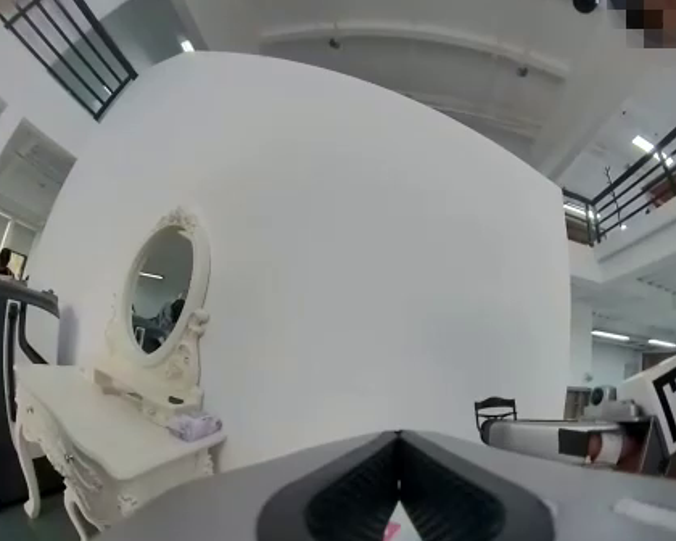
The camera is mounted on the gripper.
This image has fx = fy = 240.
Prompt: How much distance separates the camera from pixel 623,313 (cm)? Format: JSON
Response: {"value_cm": 257.0}

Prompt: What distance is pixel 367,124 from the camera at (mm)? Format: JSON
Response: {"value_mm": 1124}

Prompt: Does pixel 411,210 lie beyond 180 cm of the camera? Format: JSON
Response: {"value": false}

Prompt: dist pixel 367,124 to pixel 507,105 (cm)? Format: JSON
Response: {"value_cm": 451.8}

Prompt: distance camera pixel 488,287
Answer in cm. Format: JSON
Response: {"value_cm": 74.9}

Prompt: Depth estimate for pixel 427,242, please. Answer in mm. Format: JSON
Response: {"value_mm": 854}

